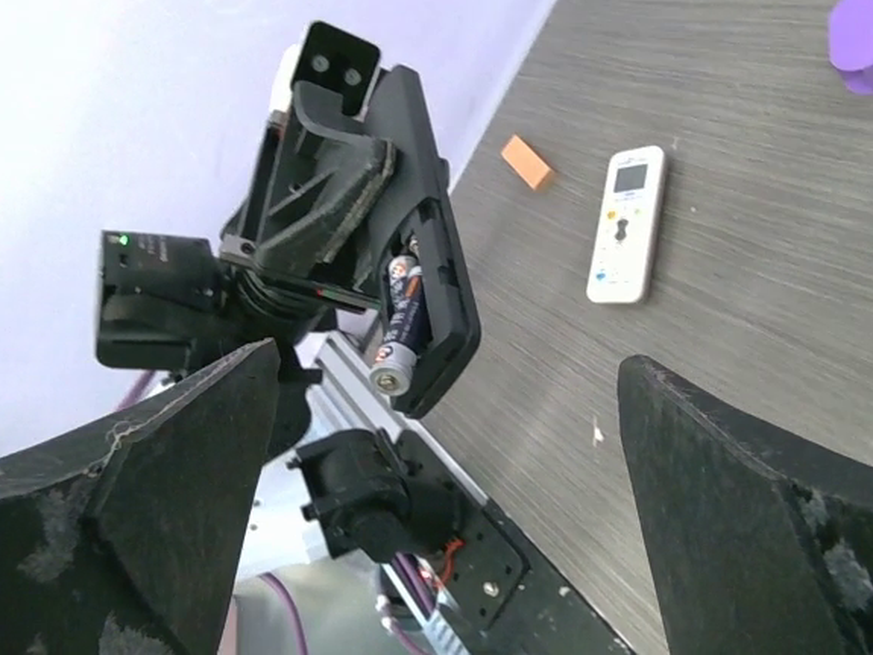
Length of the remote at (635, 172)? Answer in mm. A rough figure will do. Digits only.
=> 132
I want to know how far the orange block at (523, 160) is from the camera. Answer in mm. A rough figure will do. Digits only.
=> 647
